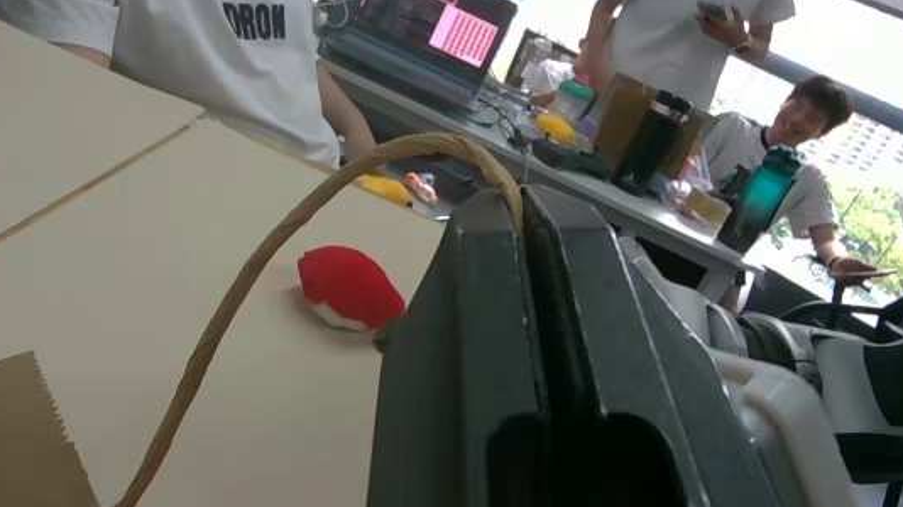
1. depth of the small round red plush toy near column 347, row 289
Use a full sentence.
Relative to the camera, the small round red plush toy near column 347, row 289 sits at a depth of 17.7 inches.
2. Ignore everything else; how wide is the small round red plush toy near column 347, row 289? Use a full sentence.
A grasp on the small round red plush toy near column 347, row 289 requires a jaw opening of about 2.2 inches.
